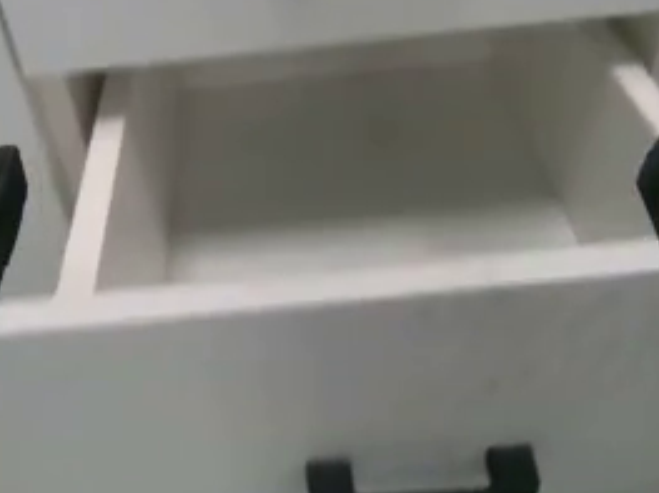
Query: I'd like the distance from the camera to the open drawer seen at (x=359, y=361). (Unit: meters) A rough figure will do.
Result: 0.34
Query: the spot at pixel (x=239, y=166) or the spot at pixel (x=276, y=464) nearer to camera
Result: spot at pixel (x=276, y=464)
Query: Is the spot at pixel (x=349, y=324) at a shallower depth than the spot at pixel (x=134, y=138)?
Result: Yes
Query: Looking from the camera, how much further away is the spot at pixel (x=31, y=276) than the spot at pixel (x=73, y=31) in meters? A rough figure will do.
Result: 0.11
